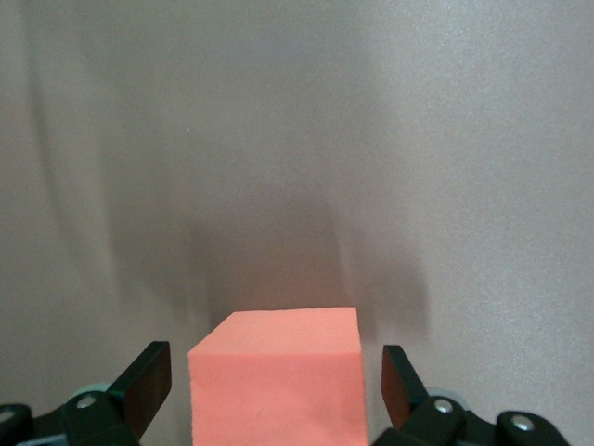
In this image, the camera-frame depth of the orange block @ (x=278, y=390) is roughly 0.116 m.
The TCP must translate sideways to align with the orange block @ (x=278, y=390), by 0.004 m right.
